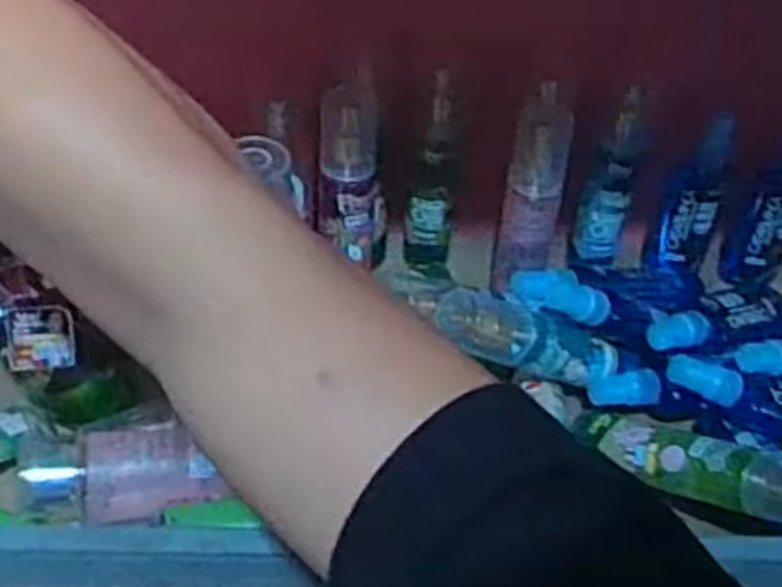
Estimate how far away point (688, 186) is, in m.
0.67
